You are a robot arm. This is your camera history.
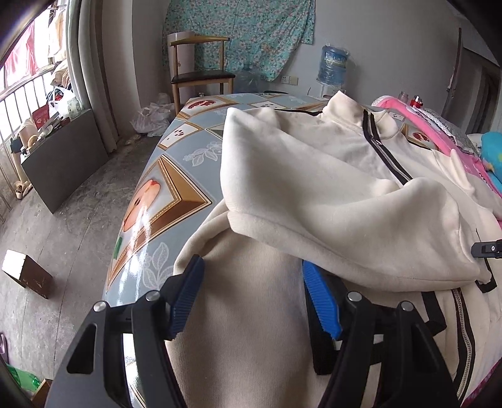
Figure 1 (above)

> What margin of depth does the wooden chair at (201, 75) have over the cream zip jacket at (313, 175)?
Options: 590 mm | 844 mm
844 mm
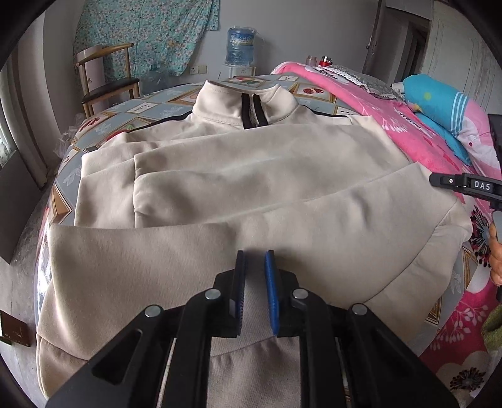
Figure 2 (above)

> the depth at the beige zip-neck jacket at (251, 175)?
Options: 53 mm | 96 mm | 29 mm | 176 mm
176 mm
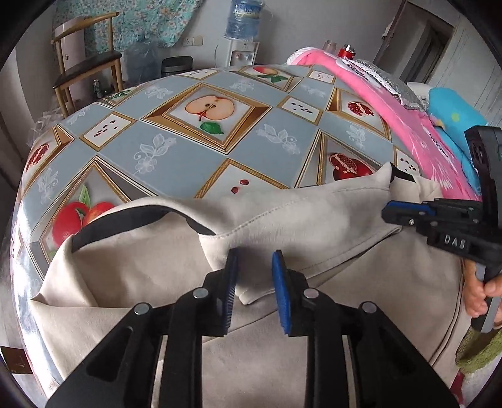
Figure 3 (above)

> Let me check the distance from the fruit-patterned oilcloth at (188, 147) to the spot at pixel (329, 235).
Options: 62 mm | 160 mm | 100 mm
160 mm
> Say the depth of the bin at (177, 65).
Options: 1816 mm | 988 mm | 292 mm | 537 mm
988 mm
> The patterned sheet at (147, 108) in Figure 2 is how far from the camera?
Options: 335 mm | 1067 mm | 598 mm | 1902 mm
335 mm
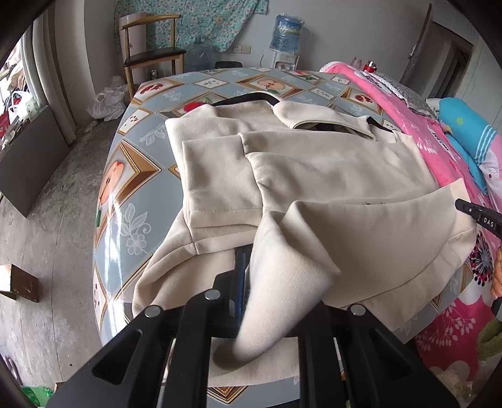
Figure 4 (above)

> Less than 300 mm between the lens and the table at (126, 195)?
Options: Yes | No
Yes
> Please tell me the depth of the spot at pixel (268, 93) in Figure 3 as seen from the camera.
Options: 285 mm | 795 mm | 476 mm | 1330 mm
285 mm
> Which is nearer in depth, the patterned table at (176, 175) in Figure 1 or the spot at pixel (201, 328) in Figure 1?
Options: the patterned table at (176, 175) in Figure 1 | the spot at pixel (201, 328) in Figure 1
the spot at pixel (201, 328) in Figure 1
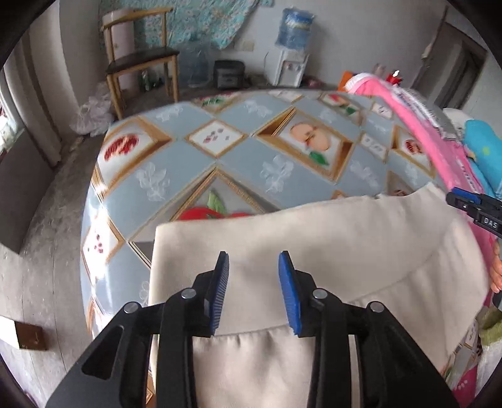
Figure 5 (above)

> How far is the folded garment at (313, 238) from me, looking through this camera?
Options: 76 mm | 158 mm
158 mm
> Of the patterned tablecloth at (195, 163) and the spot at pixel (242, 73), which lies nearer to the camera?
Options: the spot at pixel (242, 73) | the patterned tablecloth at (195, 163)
the patterned tablecloth at (195, 163)
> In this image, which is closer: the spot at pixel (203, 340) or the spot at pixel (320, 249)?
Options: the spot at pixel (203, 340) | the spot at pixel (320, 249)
the spot at pixel (203, 340)
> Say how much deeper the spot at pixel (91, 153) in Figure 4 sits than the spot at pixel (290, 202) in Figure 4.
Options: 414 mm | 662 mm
662 mm
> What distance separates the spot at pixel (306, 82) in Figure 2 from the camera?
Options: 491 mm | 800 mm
491 mm
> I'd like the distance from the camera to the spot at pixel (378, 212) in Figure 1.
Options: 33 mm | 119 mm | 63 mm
119 mm
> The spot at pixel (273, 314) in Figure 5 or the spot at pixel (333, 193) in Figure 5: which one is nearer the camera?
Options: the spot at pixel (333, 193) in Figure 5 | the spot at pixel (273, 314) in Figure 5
the spot at pixel (273, 314) in Figure 5
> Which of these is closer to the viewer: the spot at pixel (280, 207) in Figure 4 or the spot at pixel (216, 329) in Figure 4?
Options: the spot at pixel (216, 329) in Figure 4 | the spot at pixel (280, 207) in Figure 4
the spot at pixel (216, 329) in Figure 4
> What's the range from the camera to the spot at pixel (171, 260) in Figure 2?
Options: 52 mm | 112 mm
112 mm
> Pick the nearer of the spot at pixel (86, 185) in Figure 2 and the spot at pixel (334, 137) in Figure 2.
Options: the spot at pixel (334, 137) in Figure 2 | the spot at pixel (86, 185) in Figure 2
the spot at pixel (86, 185) in Figure 2
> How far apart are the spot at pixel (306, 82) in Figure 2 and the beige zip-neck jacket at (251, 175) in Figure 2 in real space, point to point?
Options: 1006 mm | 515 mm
515 mm
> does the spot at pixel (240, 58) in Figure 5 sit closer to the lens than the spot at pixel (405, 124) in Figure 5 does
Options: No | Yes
No
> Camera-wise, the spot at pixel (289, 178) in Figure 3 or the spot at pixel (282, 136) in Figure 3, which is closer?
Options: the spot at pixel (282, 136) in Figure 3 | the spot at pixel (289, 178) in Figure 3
the spot at pixel (289, 178) in Figure 3
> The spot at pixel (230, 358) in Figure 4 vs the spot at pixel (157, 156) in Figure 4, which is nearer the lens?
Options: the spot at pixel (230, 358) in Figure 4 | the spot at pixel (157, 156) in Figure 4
the spot at pixel (230, 358) in Figure 4
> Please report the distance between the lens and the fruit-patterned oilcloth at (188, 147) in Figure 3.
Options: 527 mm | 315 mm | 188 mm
188 mm
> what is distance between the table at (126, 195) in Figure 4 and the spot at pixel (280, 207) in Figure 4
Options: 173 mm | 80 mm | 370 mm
173 mm
